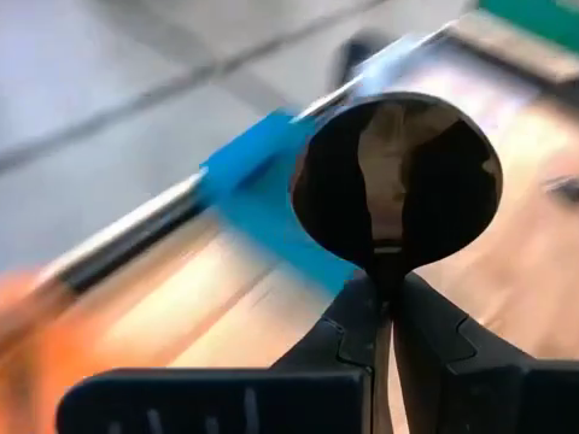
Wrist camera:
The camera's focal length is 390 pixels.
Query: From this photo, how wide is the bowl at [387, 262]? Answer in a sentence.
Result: From the image, the width of the bowl at [387, 262] is estimated at 4.2 centimeters.
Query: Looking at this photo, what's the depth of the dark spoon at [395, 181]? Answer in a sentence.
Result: Relative to the camera, the dark spoon at [395, 181] sits at a depth of 8.5 centimeters.
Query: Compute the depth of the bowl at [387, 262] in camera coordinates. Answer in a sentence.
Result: The camera is separated from the bowl at [387, 262] by 9.4 centimeters.
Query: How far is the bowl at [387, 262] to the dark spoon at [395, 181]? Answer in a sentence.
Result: As the crow flies, the bowl at [387, 262] to the dark spoon at [395, 181] is 2.1 centimeters.
